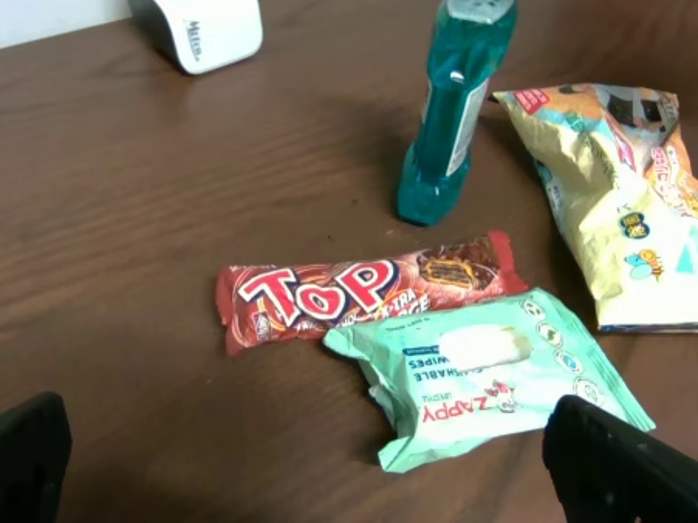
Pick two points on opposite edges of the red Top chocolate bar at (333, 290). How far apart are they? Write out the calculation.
Actual size: about 16.9 cm
Opposite edges: (218, 312), (512, 258)
Size in the image = sqrt((512 - 218)^2 + (312 - 258)^2) = 299 px
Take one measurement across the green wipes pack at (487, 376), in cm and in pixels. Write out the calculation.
Actual size: about 6.1 cm
Opposite edges: (476, 306), (498, 435)
Size in the image = sqrt((498 - 476)^2 + (435 - 306)^2) = 131 px
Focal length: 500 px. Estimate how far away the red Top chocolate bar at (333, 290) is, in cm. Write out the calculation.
Depth = focal length * actual size / size in the image = 500 * 16.9 / 299 = 28.3 cm
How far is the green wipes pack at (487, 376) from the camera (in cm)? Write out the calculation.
Depth = focal length * actual size / size in the image = 500 * 6.1 / 131 = 23.3 cm
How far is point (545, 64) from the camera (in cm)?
47.6
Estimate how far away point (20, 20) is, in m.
0.481
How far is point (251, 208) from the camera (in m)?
0.335
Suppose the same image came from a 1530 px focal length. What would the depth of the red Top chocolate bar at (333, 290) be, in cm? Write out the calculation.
Depth = focal length * actual size / size in the image = 1530 * 16.9 / 299 = 86.5 cm
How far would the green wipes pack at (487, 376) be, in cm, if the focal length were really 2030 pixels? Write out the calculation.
Depth = focal length * actual size / size in the image = 2030 * 6.1 / 131 = 94.5 cm
